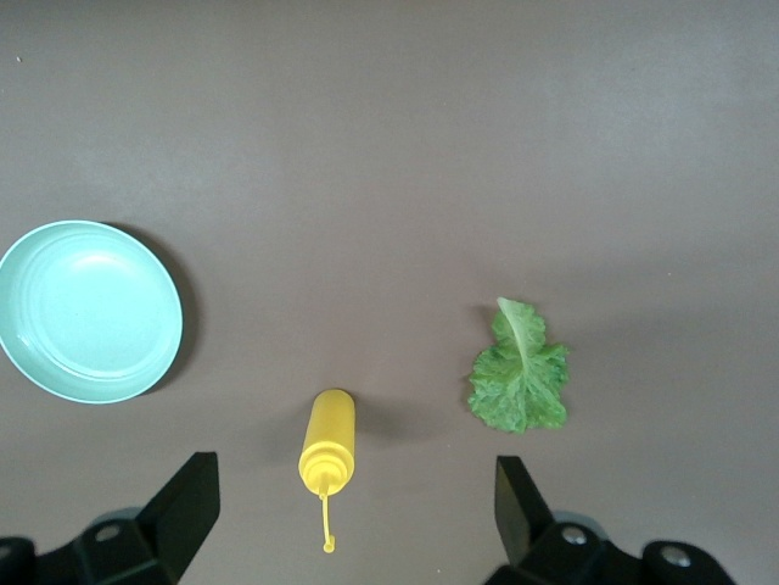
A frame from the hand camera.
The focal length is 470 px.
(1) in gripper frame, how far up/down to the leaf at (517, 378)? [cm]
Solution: Move 7.2 cm down.
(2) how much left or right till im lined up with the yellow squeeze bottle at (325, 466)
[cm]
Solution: Best guess: 4.3 cm to the left.
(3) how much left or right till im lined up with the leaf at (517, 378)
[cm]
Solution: Best guess: 15.1 cm to the right.
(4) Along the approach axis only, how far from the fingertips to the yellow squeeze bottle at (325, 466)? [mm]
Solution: I'd say 219 mm.
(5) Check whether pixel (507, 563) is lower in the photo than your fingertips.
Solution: Yes.
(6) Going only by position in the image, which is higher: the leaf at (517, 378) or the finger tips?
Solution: The leaf at (517, 378) is higher in the image.
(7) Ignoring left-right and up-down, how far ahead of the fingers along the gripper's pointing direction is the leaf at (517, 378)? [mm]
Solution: Roughly 342 mm.
